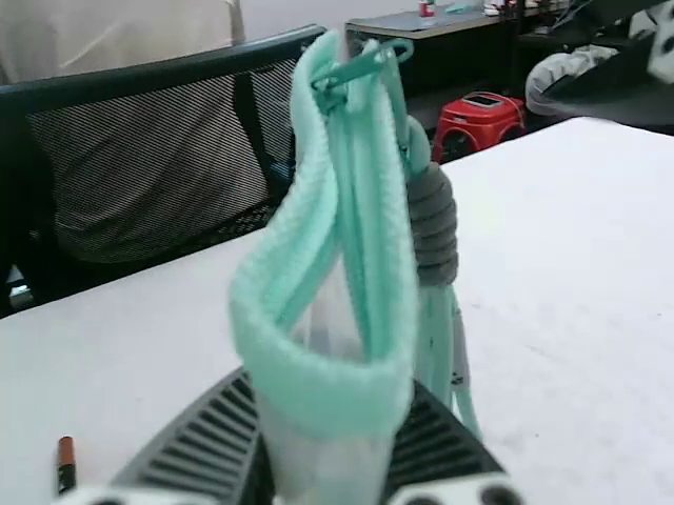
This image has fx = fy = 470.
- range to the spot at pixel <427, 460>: 3.5 in
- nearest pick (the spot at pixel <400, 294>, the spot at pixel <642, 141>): the spot at pixel <400, 294>
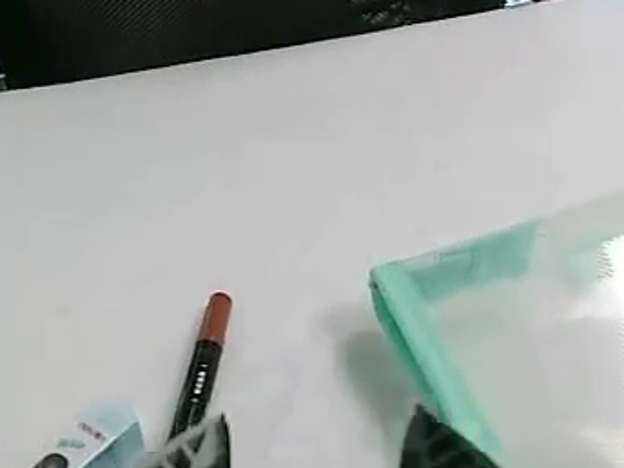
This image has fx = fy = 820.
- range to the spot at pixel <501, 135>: 15.4 in
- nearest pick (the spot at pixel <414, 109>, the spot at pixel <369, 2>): the spot at pixel <414, 109>
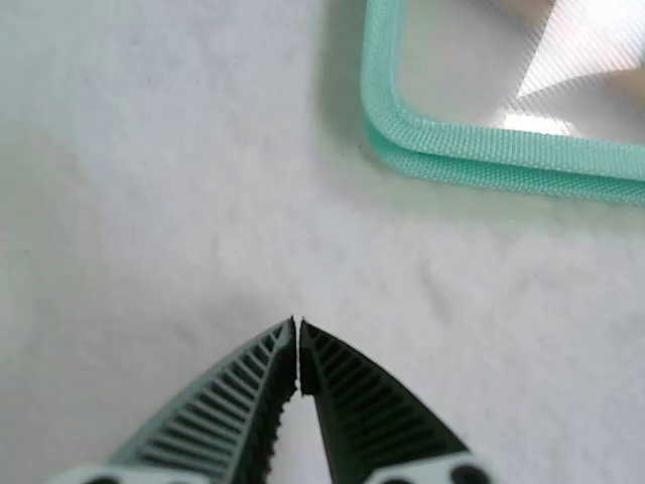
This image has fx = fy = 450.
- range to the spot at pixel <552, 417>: 6.4 in
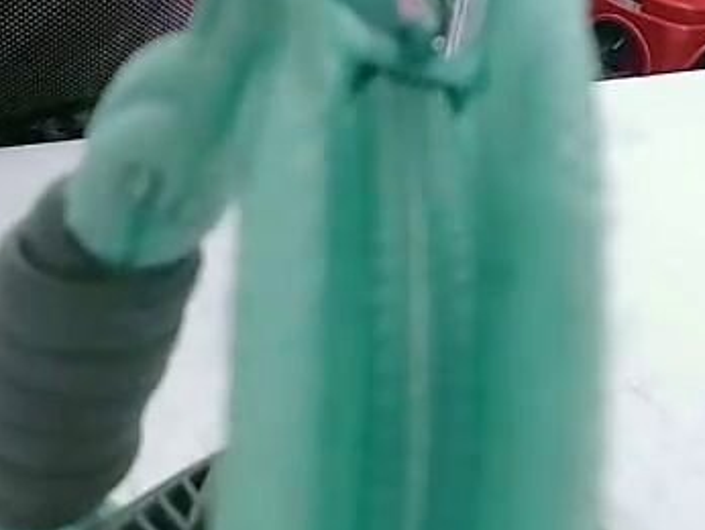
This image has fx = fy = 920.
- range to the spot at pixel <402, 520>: 3.6 in
